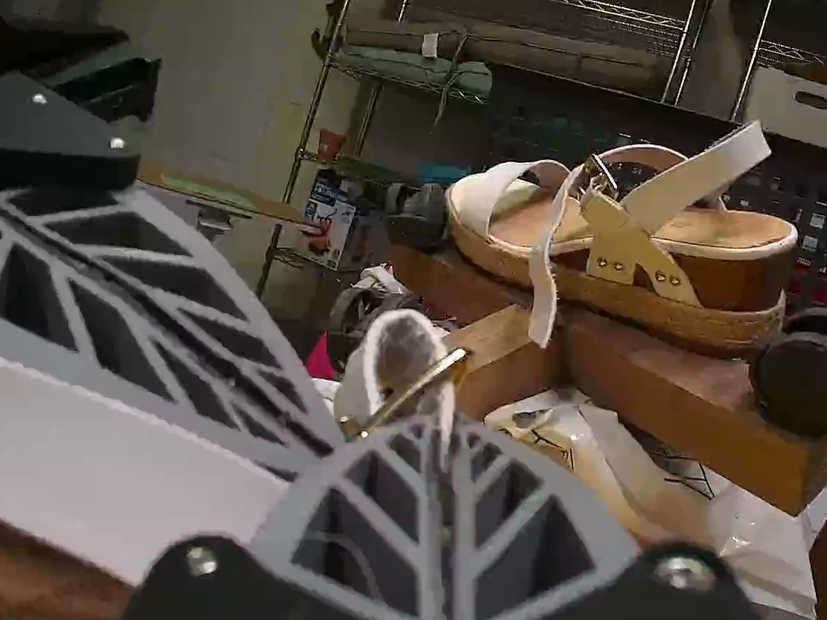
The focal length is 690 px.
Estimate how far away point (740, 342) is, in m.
0.332
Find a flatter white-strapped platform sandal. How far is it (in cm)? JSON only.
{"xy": [695, 272], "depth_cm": 33.3}
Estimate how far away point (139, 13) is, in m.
3.397
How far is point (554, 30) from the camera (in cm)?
243.0
